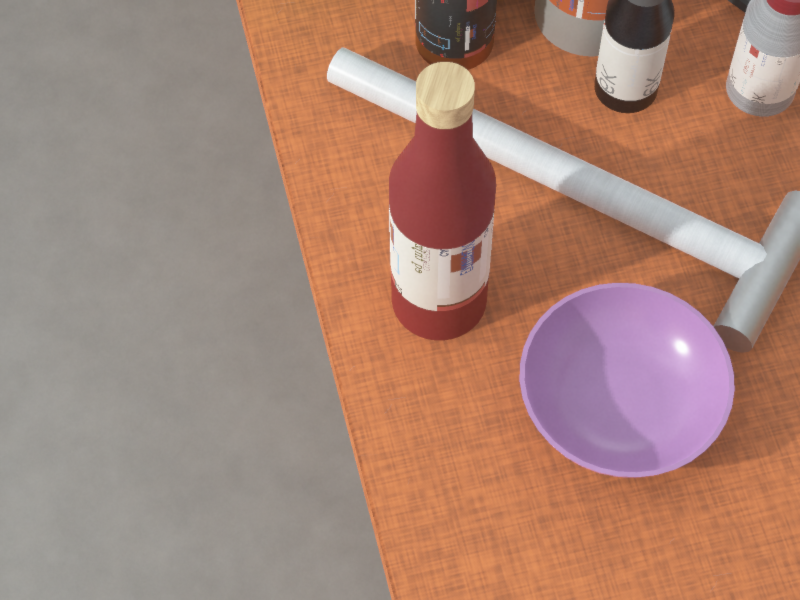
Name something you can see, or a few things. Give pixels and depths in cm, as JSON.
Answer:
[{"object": "bowl", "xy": [626, 380], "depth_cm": 103.6}, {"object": "hammer", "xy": [618, 202], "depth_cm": 107.3}]

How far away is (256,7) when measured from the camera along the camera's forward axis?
3.855ft

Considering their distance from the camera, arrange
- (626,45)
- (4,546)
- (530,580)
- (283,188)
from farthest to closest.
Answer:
(283,188)
(4,546)
(626,45)
(530,580)

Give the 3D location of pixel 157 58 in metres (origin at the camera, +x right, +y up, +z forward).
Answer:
(-0.293, 0.291, 2.050)

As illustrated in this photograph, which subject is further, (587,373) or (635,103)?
(635,103)

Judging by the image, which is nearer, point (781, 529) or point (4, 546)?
point (781, 529)

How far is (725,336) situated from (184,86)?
1126 millimetres

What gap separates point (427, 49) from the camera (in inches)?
44.84

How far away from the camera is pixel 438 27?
43.68 inches

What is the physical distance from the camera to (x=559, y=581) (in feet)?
3.220

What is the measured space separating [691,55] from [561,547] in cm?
36.5

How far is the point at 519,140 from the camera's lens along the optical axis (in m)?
1.092

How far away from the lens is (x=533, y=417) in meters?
0.993

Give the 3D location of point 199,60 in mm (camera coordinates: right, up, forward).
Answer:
(-242, 289, 2049)

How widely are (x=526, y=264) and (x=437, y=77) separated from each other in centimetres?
23.9

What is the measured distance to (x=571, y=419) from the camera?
102.4 cm

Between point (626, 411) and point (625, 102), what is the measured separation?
0.719ft

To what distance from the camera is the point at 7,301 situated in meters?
1.898
